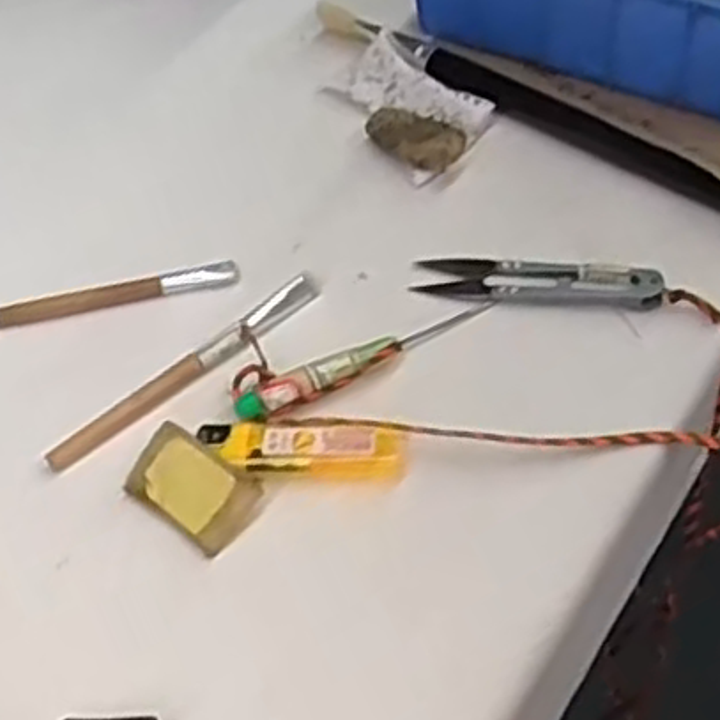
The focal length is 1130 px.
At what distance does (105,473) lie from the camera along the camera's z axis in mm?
432

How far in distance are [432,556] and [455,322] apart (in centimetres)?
10.4

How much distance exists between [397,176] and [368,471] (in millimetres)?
167

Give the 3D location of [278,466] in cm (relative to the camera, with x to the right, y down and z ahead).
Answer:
(-2.9, 3.9, 41.5)

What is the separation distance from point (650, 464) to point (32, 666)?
23.0 cm

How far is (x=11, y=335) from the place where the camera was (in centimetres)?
48.2

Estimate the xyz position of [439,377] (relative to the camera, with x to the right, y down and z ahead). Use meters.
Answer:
(0.031, 0.007, 0.440)

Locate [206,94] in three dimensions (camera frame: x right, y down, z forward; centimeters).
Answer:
(-7.6, -13.3, 57.3)

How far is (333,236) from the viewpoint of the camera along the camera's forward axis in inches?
19.72

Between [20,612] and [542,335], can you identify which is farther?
[542,335]

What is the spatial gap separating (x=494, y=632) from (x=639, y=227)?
0.641ft

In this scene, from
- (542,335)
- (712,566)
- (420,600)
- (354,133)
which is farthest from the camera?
(712,566)

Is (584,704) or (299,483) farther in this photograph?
(584,704)

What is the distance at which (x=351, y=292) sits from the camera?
1.571 feet

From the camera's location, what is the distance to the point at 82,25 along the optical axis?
62.5 cm

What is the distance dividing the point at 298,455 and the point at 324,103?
0.694 ft

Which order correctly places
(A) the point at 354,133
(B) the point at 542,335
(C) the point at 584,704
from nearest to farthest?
(B) the point at 542,335 → (A) the point at 354,133 → (C) the point at 584,704

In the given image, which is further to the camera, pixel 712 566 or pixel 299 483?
pixel 712 566

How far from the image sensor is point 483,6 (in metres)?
0.557

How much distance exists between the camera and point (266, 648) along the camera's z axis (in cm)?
38.4

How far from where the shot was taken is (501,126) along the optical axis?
1.750 ft

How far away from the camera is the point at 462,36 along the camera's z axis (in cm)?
57.8

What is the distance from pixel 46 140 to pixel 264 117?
10.8 centimetres
